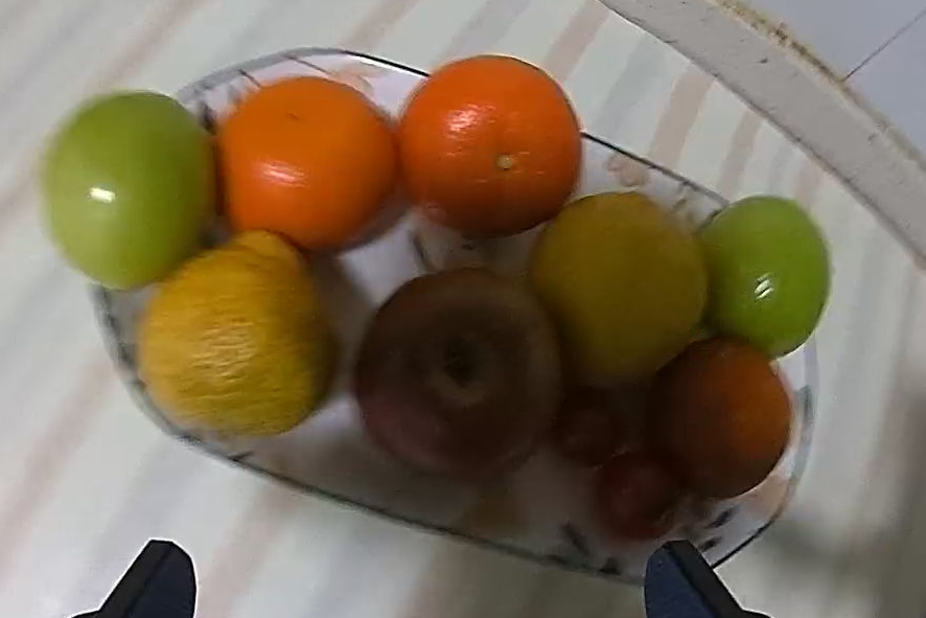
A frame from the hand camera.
**Question:** Relative to the photo, should the dark orange at <722, 415> be pushed down or up so it arrives at the yellow-green citrus?
**Answer:** up

**Question:** Which side of the brownish-red apple is the rough yellow fruit at <235, 335> on in the image, left or right?
**Answer:** left

**Question:** Is the brownish-red apple to the left or right of the yellow-green citrus in the image?
**Answer:** left

**Question:** left or right: which way should the dark orange at <722, 415> move to be centred horizontally in the shot?
**Answer:** left

**Question:** Is the rough yellow fruit at <235, 335> too wide to be grasped by fingers that can open only to 14 cm?
**Answer:** No

